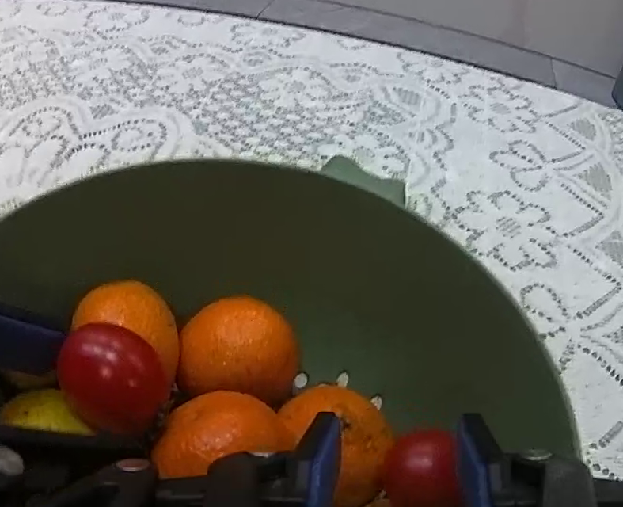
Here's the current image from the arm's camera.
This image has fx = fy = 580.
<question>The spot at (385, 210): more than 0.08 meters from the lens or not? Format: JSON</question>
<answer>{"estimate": true}</answer>
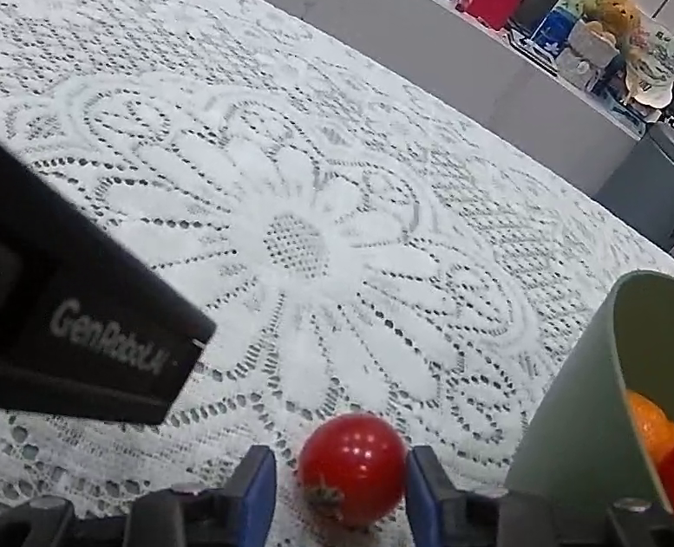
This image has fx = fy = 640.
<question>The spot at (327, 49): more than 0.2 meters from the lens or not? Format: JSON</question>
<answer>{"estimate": true}</answer>
